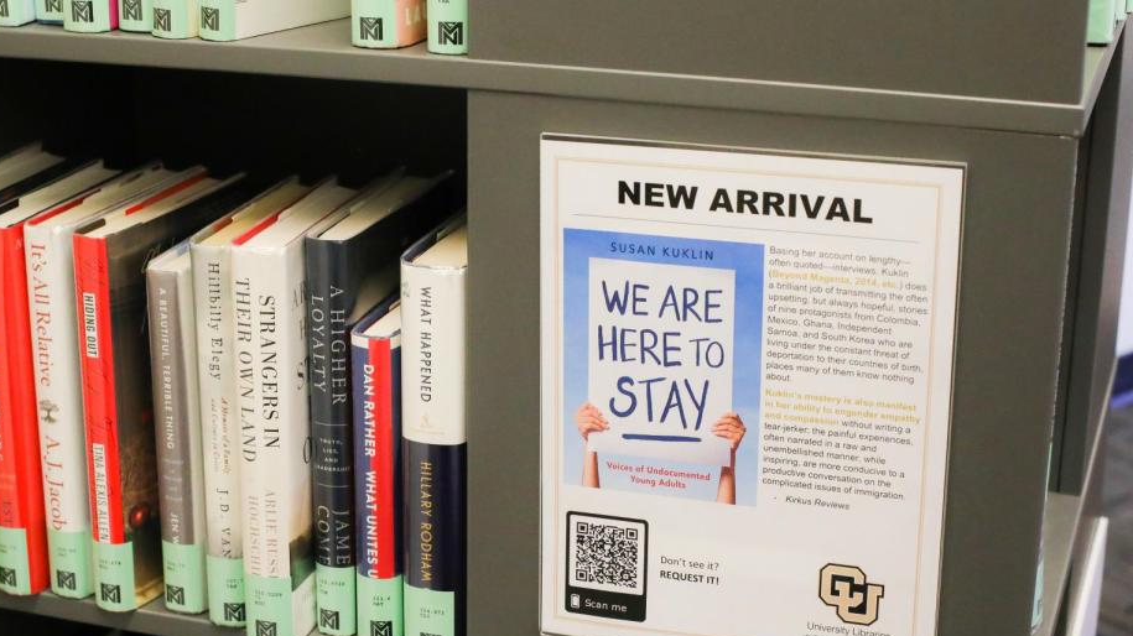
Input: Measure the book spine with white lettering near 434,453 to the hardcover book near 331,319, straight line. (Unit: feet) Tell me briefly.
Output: approx 0.3 feet
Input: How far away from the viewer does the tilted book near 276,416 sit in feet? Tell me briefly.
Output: 4.3 feet.
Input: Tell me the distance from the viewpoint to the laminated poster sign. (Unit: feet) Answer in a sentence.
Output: The depth is 4.0 feet.
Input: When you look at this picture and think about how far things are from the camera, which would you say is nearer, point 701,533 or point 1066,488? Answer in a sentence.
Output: I'd say point 701,533.
